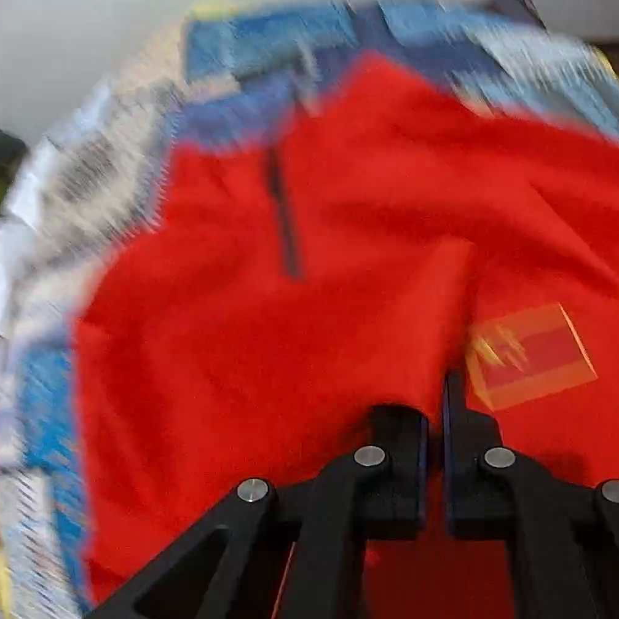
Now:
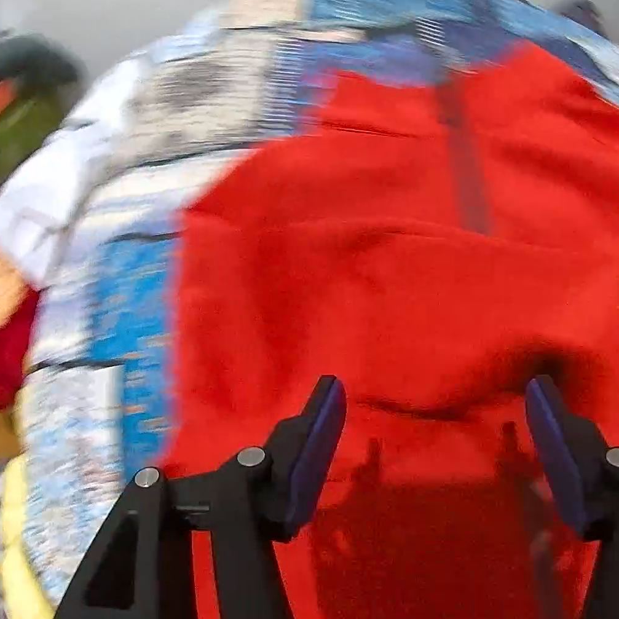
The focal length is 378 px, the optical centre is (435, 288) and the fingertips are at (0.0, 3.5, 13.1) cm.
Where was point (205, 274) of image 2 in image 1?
[96, 380]
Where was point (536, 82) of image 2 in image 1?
[381, 110]
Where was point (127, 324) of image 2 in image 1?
[49, 431]
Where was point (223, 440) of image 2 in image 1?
[132, 533]
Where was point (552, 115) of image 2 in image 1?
[400, 149]
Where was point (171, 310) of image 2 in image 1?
[76, 418]
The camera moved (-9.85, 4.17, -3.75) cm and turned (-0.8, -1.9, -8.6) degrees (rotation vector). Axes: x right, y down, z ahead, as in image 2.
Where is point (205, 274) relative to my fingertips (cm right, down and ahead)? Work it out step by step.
In image 1: (96, 380)
Lens distortion: too large to triangulate
Depth by eye ≈ 24.0 cm
Right of the camera ≈ -16.8 cm
Down from the camera ≈ -1.0 cm
Offset = (right, down, depth) - fingertips = (-16.8, -1.0, 24.0) - (0.0, 3.5, 13.1) = (-16.8, -4.5, 10.9) cm
Between the fingers? no
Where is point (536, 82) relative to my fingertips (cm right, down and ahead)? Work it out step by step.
In image 1: (381, 110)
Lens distortion: too large to triangulate
Depth by eye ≈ 27.1 cm
Right of the camera ≈ 8.4 cm
Down from the camera ≈ -17.1 cm
Offset = (right, down, depth) - fingertips = (8.4, -17.1, 27.1) - (0.0, 3.5, 13.1) = (8.4, -20.6, 14.0) cm
Between the fingers? no
